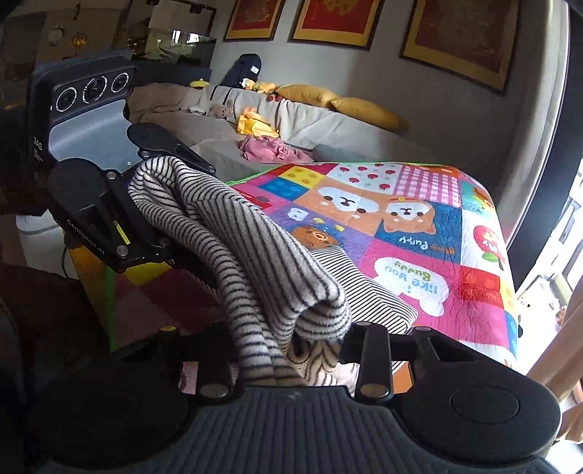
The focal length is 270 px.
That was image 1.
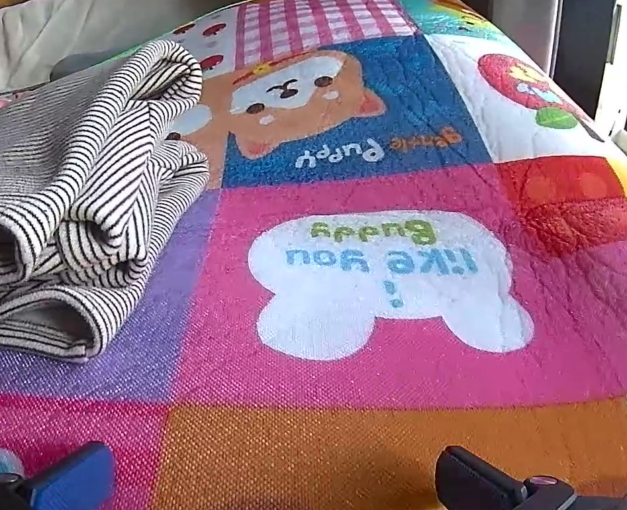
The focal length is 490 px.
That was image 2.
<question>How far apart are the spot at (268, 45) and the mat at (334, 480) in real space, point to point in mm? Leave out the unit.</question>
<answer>459</answer>
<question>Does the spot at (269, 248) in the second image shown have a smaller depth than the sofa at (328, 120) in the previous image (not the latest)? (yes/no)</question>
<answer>yes</answer>
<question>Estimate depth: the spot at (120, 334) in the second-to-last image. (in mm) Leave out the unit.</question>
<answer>220</answer>
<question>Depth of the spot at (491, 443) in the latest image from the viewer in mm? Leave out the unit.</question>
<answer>163</answer>
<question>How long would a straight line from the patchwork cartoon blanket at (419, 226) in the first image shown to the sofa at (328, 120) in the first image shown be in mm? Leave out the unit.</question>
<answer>1165</answer>
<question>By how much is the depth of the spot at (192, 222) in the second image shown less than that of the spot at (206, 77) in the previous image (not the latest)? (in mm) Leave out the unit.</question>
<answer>2030</answer>
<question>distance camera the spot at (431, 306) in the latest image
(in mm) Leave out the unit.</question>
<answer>234</answer>
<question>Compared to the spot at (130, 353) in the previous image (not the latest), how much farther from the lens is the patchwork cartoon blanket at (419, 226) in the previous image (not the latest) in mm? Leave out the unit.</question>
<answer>509</answer>
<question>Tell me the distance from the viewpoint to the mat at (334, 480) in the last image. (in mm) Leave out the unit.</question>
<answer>145</answer>
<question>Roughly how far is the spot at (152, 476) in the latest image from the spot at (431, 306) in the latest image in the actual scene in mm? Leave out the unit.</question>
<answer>151</answer>
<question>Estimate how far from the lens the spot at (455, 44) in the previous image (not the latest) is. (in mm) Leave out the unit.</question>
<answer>1064</answer>
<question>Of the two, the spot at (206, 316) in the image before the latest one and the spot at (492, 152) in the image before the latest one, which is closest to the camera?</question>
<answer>spot at (206, 316) in the image before the latest one</answer>
